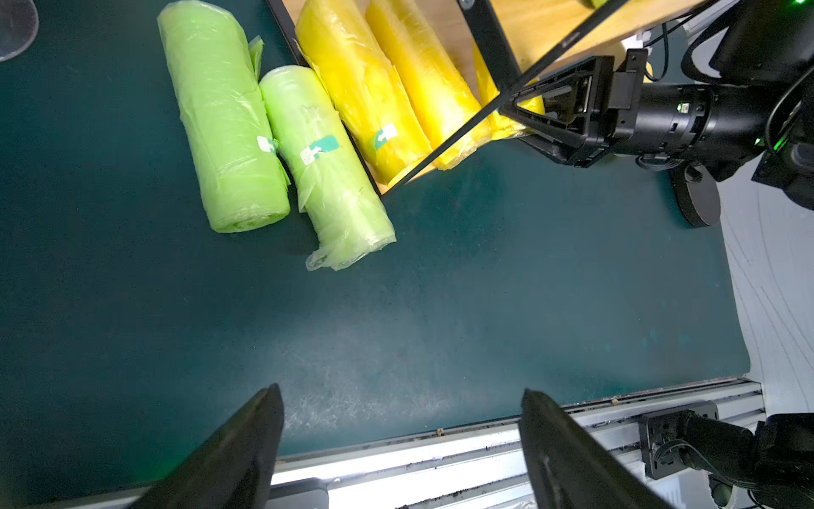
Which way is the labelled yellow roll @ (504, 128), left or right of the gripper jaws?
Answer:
right
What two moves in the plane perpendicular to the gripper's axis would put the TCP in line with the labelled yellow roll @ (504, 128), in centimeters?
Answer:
right: 9.6 cm, up: 5.9 cm
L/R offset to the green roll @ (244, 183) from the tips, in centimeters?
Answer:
left: 9.9 cm
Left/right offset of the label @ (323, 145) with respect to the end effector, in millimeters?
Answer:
left: 56 mm
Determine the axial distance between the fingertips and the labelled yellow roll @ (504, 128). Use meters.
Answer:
roughly 0.223 m
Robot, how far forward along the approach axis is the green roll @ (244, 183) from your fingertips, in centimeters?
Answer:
roughly 11.4 cm
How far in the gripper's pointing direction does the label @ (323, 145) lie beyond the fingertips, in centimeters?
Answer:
roughly 14.9 cm
